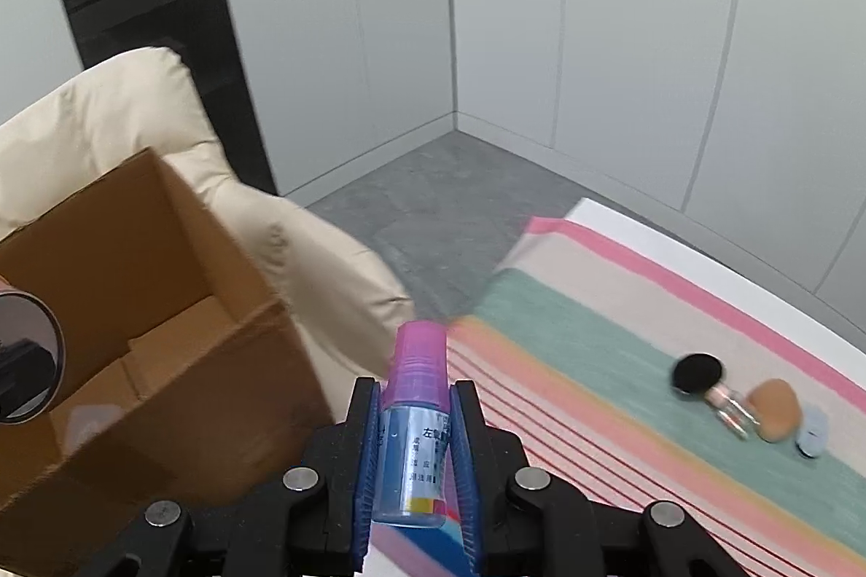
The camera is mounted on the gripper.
[INFO] the pink cap grip opening: 0.015 m
